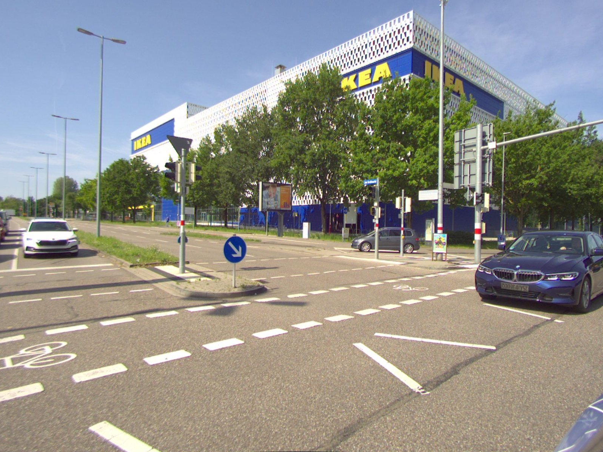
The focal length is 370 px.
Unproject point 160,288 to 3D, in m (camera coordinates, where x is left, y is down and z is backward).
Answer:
(3.24, 1.38, -8.62)

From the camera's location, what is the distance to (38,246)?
545 inches

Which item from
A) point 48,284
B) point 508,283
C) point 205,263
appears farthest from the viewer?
point 205,263

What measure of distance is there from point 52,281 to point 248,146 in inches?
1642

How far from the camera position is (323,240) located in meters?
33.1

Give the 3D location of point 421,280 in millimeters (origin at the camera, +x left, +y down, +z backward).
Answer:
(-3335, 1461, -10412)

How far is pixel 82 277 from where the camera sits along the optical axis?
10.1 meters

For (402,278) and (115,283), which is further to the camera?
(402,278)

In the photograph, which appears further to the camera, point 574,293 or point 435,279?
point 435,279

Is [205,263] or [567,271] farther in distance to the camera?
[205,263]

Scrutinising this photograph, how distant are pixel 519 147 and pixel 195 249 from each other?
3326cm

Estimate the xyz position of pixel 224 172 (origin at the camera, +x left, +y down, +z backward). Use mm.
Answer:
(9989, -6664, -48459)

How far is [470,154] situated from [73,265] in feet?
57.3

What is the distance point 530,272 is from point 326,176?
38.7m

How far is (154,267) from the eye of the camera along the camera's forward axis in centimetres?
1198

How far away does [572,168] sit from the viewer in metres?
34.6

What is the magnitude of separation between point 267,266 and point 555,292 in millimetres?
8461

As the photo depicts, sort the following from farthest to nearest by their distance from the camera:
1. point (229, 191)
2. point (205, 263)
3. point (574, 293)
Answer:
1. point (229, 191)
2. point (205, 263)
3. point (574, 293)

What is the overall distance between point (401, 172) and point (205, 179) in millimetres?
42779

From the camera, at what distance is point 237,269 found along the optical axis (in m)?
12.1

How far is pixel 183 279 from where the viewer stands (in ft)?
31.8

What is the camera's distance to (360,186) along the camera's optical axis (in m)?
34.9

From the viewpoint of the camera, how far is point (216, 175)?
189 ft
